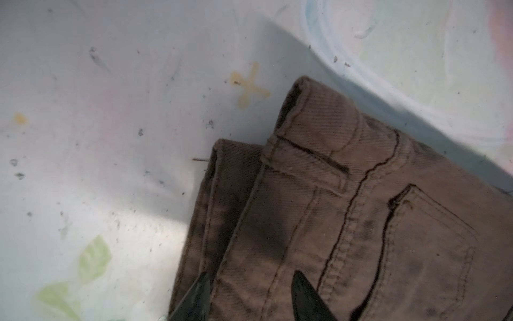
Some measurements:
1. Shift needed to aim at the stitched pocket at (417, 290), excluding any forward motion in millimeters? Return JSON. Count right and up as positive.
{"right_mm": 145, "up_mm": -64}
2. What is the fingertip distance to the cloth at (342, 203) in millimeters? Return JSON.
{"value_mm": 78}
